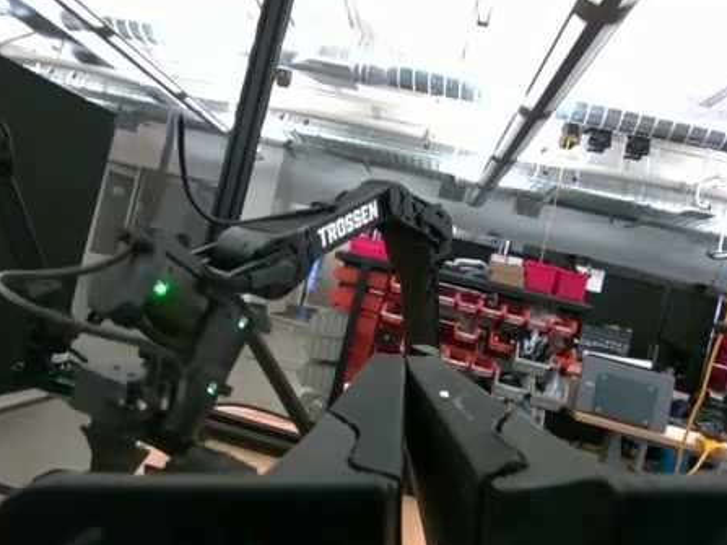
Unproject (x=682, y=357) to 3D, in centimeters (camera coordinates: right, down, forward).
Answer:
(214.1, 56.9, 356.7)

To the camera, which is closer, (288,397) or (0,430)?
(288,397)

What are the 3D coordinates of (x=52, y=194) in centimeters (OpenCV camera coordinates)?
(-159.7, -40.2, 265.1)

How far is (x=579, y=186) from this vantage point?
416.6cm

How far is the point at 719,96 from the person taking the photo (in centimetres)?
345.4

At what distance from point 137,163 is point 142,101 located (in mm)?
566

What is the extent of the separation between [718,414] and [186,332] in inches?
117.39

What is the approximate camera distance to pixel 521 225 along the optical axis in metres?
4.407

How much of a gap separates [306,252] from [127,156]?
464.9 centimetres

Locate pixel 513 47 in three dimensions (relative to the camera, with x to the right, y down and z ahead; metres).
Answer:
(0.951, -1.431, 3.377)

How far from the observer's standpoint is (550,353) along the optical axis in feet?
7.166

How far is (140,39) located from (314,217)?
4.182 metres

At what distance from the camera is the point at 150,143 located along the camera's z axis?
4553 mm

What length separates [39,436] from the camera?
247.0 cm

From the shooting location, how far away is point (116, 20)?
3.782 meters

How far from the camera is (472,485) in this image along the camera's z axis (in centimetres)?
6.1

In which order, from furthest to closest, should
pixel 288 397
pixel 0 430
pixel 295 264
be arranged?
pixel 0 430 > pixel 288 397 > pixel 295 264

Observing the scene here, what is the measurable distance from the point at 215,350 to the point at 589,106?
377.3cm

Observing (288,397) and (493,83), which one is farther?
(493,83)

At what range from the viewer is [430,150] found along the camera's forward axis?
4.392 metres

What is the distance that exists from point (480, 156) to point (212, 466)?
428.0 centimetres

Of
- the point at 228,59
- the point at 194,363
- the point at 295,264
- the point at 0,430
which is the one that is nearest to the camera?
the point at 194,363

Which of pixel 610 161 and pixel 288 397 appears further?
pixel 610 161
